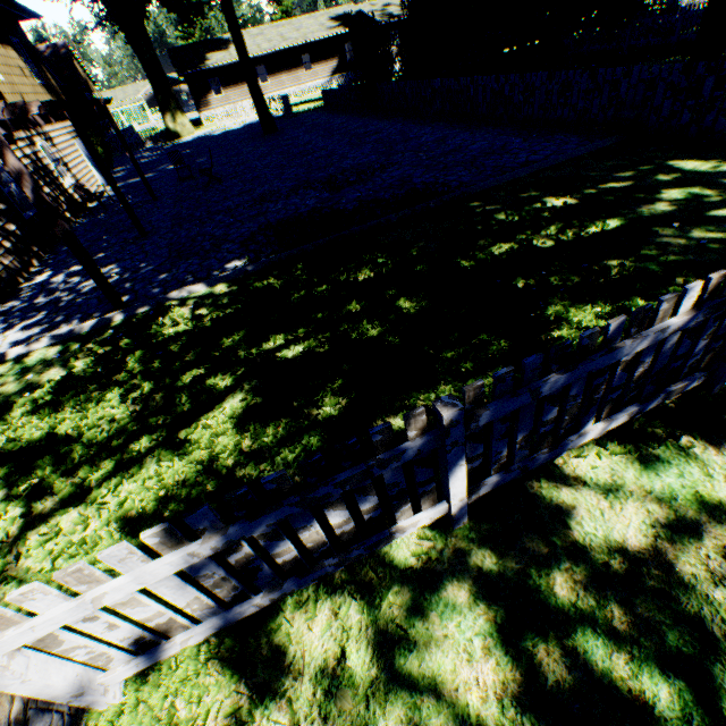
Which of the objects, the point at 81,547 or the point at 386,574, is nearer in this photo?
the point at 386,574

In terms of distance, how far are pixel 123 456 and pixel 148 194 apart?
1547cm

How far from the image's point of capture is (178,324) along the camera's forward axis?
5930 millimetres

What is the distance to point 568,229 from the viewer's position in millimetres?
5707

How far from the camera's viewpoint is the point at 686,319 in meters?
2.31

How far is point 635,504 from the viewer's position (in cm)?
256

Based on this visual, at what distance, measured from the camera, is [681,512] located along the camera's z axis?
2471 mm

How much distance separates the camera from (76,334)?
648cm

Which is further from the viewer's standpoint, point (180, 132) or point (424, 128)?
point (180, 132)

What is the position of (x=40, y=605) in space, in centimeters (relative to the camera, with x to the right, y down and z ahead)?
(-149, 112, 167)

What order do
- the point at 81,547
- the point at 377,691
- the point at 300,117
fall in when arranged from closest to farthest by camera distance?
the point at 377,691 → the point at 81,547 → the point at 300,117

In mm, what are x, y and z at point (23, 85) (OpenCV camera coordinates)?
(-13535, -11049, 14461)

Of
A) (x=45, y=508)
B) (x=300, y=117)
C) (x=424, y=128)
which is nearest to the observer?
(x=45, y=508)

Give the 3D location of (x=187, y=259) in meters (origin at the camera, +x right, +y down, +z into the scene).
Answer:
(-3.99, -2.37, 8.27)

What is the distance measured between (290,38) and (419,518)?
50.0 meters

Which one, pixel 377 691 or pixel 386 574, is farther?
pixel 386 574

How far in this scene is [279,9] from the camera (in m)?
50.2

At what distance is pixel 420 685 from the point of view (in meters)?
2.08

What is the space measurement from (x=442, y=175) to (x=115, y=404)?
863 cm

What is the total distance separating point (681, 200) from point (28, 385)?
1047 cm

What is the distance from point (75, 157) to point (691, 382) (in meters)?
23.3

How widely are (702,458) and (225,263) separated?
7.81 metres

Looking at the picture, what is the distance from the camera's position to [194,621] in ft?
8.23
